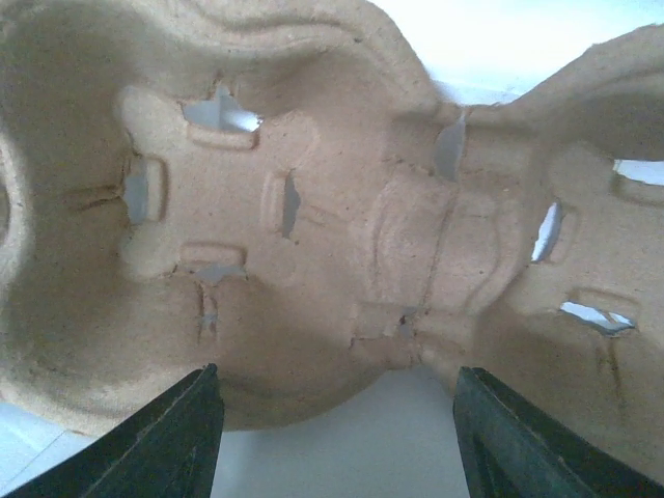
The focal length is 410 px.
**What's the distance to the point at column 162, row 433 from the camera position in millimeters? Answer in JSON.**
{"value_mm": 72}

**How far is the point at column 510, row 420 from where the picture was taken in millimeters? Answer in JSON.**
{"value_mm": 73}

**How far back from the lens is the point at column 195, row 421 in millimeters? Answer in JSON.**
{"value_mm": 88}

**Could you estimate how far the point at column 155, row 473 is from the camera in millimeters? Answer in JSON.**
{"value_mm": 71}

